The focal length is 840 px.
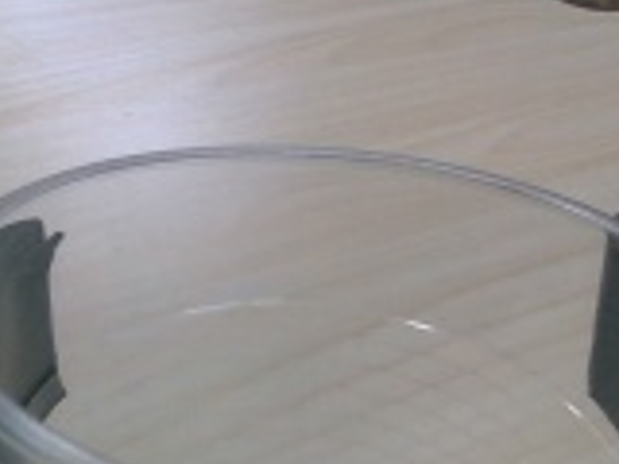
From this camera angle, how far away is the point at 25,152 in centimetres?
24.6

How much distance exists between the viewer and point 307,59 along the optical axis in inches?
12.36

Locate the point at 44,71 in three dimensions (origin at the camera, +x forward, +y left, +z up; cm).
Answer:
(28.1, 9.1, 5.5)

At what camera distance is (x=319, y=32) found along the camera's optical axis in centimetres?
33.3

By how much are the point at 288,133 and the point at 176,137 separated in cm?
3.7

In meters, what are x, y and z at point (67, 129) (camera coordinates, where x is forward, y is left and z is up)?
(0.258, 0.076, 0.032)

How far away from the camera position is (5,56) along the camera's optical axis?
0.285 meters

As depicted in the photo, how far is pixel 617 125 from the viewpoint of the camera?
31.2cm

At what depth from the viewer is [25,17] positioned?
307 millimetres

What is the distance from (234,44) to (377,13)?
7.1cm

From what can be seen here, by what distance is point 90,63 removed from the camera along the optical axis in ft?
0.949

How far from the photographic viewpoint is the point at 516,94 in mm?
319

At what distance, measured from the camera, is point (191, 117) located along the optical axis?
274mm

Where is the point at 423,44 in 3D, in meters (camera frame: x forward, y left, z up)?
(0.339, -0.045, 0.075)
